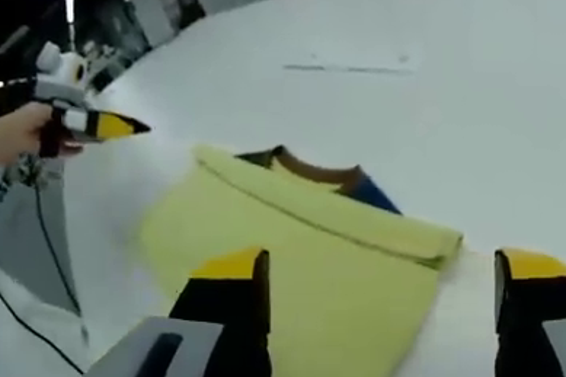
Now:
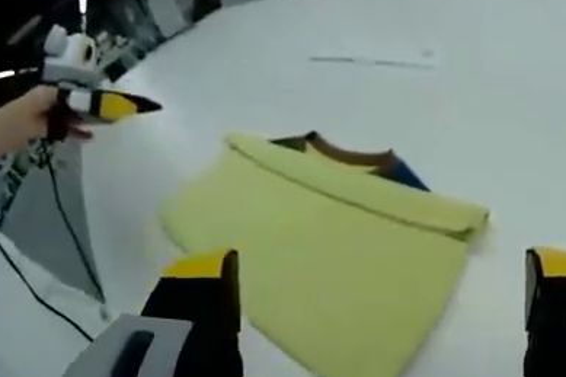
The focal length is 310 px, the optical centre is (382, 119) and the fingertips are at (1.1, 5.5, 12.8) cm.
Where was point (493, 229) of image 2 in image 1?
[467, 252]
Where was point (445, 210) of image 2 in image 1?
[414, 234]
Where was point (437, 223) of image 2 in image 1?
[405, 249]
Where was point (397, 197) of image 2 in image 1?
[363, 218]
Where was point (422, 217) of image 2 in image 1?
[389, 242]
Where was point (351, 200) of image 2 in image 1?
[315, 221]
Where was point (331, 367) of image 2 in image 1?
out of view
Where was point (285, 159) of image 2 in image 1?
[252, 176]
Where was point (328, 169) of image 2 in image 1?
[294, 187]
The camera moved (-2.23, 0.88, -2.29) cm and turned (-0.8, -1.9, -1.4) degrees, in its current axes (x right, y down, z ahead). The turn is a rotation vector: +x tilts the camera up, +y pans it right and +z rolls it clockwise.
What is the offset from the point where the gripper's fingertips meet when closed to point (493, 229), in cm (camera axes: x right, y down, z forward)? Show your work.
In image 1: (467, 252)
Lens distortion: too large to triangulate
Depth by eye ≈ 23.1 cm
Right of the camera ≈ 9.1 cm
Down from the camera ≈ 9.0 cm
Offset = (right, down, depth) - fingertips = (9.1, 9.0, 23.1) - (1.1, 5.5, 12.8) = (8.0, 3.5, 10.3) cm
Would the fingertips close on that exact spot? no
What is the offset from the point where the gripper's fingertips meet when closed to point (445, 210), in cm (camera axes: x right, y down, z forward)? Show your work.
In image 1: (414, 234)
Lens distortion: small
Corrected for the turn = (414, 234) rotated by (0.8, 1.9, 1.4) degrees = (421, 230)
Disparity in x = 421 - 445 = -24 px
Pixels from centre = 421 - 382 = 39 px
Depth = (focal length · move right - pixels from centre · move ahead) / disparity = (310 · (-2.23) - 39 · (-2.29)) / (-24) = (-691.3 - (-89.31)) / (-24) = -601.99 / (-24) = 25.1 cm
Right of the camera ≈ 5.4 cm
Down from the camera ≈ 7.7 cm
Offset = (right, down, depth) - fingertips = (5.4, 7.7, 25.1) - (1.1, 5.5, 12.8) = (4.3, 2.2, 12.3) cm
Would the fingertips close on that exact spot? no
